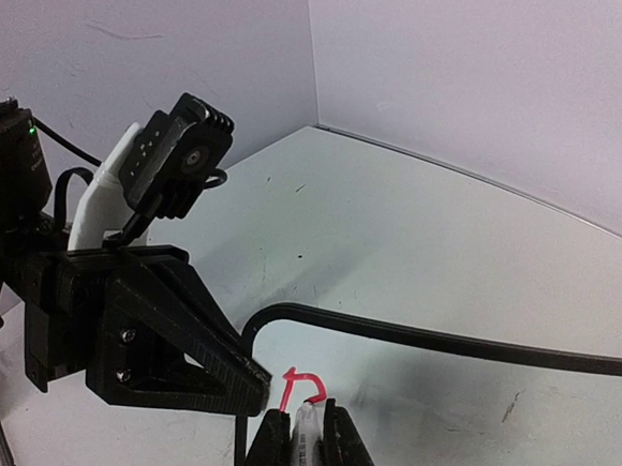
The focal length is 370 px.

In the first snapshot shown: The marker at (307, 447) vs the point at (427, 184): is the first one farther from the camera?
no

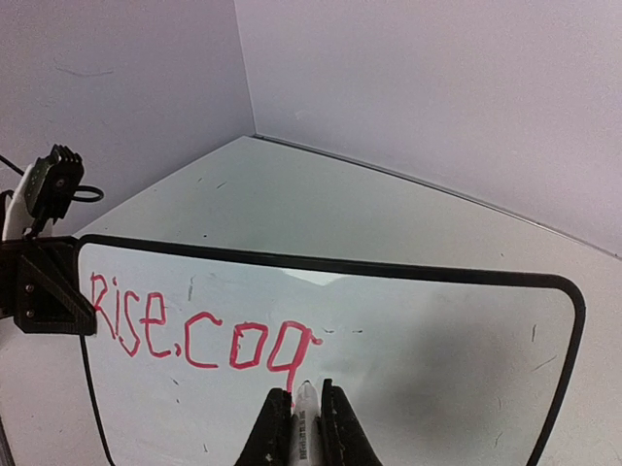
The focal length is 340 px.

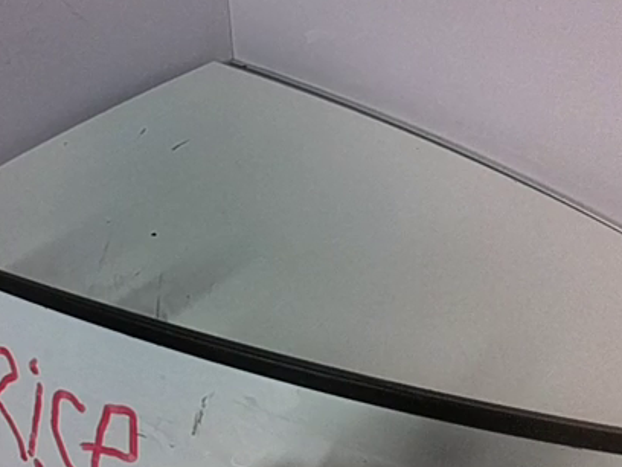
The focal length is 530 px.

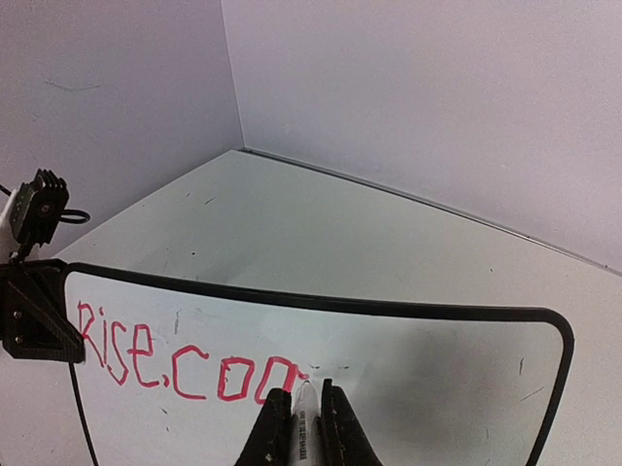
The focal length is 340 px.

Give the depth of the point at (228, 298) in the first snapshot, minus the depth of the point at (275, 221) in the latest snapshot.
-13.5cm

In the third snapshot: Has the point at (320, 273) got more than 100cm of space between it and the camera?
no

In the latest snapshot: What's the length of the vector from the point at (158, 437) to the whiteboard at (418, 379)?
15.8cm

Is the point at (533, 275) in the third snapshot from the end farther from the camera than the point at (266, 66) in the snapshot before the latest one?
no

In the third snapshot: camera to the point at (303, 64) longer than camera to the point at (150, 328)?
yes

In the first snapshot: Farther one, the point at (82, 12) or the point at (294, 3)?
the point at (294, 3)

